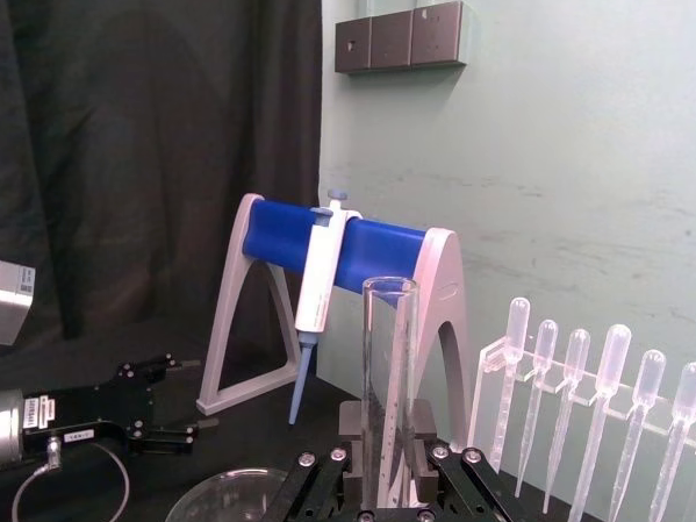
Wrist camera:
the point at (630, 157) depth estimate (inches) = 24.5
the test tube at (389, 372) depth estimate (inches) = 5.1
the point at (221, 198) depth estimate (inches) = 35.2
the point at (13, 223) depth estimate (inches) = 26.1
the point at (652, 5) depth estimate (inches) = 23.0
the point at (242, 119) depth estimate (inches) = 34.6
